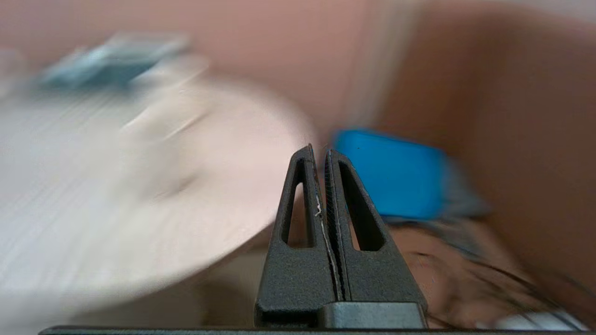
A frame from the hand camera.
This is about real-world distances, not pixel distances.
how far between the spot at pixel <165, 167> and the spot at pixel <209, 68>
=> Around 15.6 in
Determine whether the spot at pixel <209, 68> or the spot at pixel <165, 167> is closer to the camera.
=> The spot at pixel <165, 167>
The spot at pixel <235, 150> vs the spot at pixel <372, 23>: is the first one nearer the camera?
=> Yes
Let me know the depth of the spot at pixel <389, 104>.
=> Around 34.1 in
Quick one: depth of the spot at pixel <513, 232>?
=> Around 30.8 in
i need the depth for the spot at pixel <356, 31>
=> Around 31.0 in
